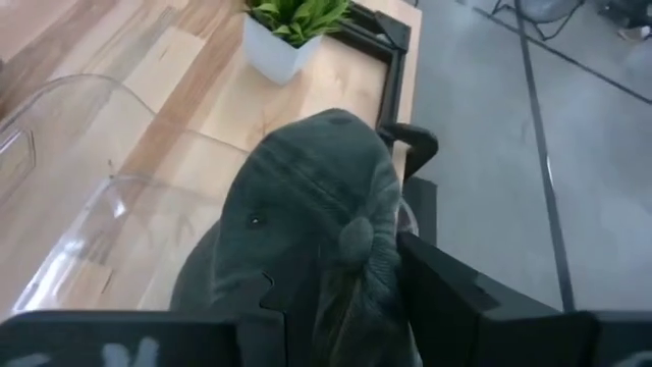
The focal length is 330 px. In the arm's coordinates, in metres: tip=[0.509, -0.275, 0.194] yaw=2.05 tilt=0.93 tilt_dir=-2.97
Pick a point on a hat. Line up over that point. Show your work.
Hat: at (316, 190)
Where the gripper would land: (358, 240)
Error right in the picture: about -0.015 m
Error up in the picture: about 0.017 m
Picture right, in the arm's axes = (cos(yaw), sin(yaw)) = (cos(2.05), sin(2.05)) = (-0.461, 0.887)
Picture up, in the arm's axes = (-sin(yaw), cos(yaw)) = (-0.887, -0.461)
Move = error right * picture right + error up * picture up = -0.015 * (-0.461, 0.887) + 0.017 * (-0.887, -0.461) = (-0.008, -0.021) m
Goal = tip + move = (0.509, -0.275) + (-0.008, -0.021) = (0.501, -0.296) m
Length of the move = sqrt((-0.008)^2 + (-0.021)^2) = 0.022 m
Lined up already (within 0.02 m)? 0.022 >= 0.02, so no
